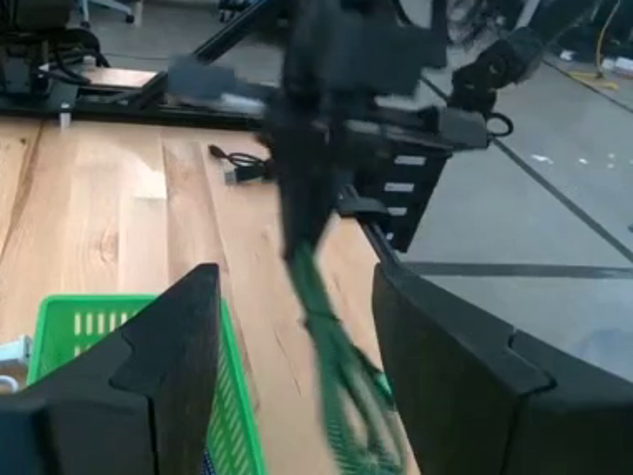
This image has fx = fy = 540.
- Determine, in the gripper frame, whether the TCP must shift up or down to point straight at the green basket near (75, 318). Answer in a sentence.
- In the tool frame, pointing straight at the green basket near (75, 318) requires the gripper to move down.
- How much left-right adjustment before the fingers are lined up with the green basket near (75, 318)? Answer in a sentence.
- Taken left-right from the claw, the green basket near (75, 318) is located 12 centimetres left.
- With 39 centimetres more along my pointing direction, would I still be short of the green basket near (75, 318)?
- No
